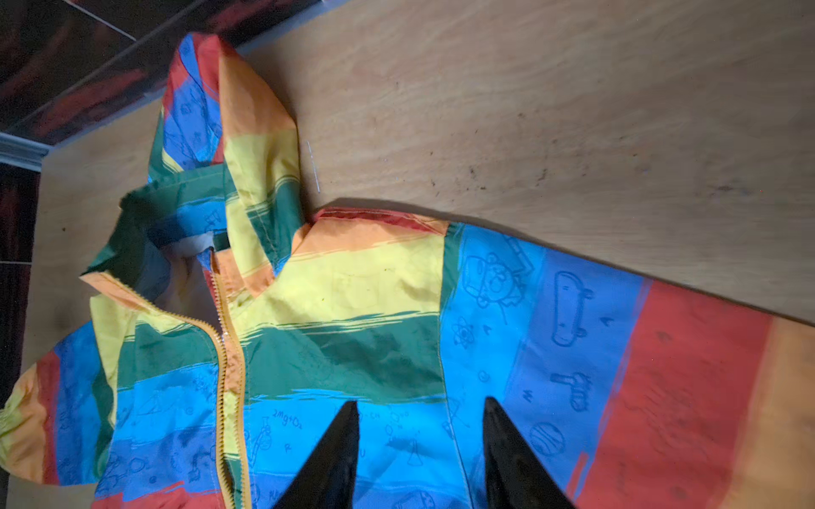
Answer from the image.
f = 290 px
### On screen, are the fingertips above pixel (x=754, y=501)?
Yes.

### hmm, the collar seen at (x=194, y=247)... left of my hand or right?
Left, judging by the image.

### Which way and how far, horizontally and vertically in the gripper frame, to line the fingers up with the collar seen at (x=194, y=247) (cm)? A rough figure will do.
The gripper should go 23 centimeters left and 4 centimeters down.

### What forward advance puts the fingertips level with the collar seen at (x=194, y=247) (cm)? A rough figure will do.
Approximately 21 centimeters.

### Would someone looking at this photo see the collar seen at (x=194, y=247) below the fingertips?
No.

